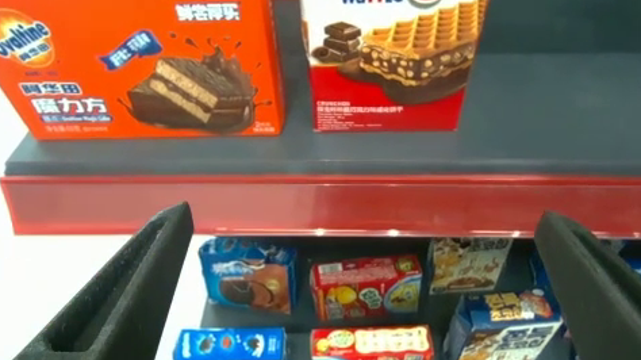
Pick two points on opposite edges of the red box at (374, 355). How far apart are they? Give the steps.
Real span ≈ 14.0 cm
Endpoints: (313, 357), (432, 354)
Span in the image = √((432 − 313)² + (357 − 354)²) = 119 px
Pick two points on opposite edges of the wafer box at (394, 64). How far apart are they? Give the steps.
Real span ≈ 9.2 cm
Endpoints: (310, 64), (472, 64)
Span in the image = 472 − 310 = 162 px
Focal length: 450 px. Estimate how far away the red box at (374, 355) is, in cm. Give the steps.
Depth = focal length × real span / span in the image = 450 × 14.0 / 119 = 52.9 cm
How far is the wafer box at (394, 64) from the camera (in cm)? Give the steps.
Depth = focal length × real span / span in the image = 450 × 9.2 / 162 = 25.6 cm
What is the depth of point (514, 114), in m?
0.31
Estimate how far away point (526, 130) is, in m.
0.30
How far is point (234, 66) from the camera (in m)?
0.26
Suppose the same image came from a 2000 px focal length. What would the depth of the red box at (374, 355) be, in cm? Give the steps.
Depth = focal length × real span / span in the image = 2000 × 14.0 / 119 = 235.3 cm
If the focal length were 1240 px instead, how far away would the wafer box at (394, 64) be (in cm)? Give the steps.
Depth = focal length × real span / span in the image = 1240 × 9.2 / 162 = 70.4 cm
